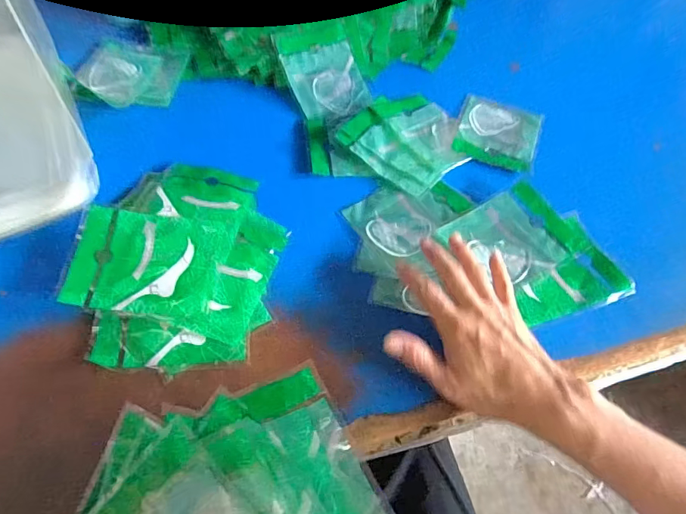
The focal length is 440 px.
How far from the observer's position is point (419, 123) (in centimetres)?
57.5

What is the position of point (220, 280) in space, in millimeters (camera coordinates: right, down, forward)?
(-115, 22, 416)

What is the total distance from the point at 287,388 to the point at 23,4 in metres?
0.594

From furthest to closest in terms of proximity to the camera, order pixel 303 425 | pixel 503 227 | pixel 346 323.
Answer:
1. pixel 503 227
2. pixel 346 323
3. pixel 303 425

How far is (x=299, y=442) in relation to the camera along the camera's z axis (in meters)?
0.323

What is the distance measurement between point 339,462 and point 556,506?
885mm

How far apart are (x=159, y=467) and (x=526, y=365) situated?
0.882ft

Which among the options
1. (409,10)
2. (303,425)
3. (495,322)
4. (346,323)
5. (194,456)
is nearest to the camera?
(194,456)

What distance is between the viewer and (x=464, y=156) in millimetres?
551

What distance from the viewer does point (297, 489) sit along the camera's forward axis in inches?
10.86

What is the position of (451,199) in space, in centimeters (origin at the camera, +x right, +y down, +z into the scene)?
(12.5, -6.7, 51.0)

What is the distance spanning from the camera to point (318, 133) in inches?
21.97

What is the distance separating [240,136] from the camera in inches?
22.20

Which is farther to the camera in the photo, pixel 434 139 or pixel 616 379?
pixel 434 139

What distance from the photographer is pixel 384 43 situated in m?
0.632

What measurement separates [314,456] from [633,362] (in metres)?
0.320

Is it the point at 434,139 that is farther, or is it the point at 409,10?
the point at 409,10

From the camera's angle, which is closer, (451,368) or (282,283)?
(451,368)

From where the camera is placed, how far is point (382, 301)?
428 mm

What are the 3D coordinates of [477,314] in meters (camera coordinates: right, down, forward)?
(0.112, 0.048, 0.368)

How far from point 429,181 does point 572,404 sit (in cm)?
29.0

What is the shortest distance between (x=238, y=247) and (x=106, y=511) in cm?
23.7

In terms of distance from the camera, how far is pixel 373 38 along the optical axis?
0.624m
